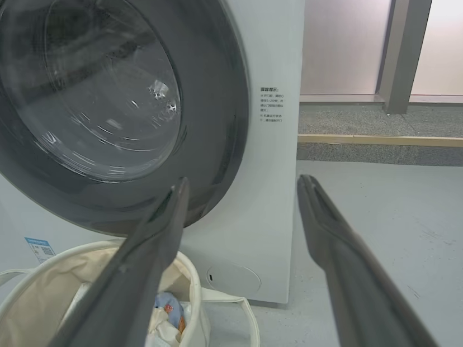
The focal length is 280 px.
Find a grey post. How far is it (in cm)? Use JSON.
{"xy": [404, 23], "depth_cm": 100.3}
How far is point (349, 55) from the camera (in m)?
1.213
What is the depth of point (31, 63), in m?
0.423
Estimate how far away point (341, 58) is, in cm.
122.4
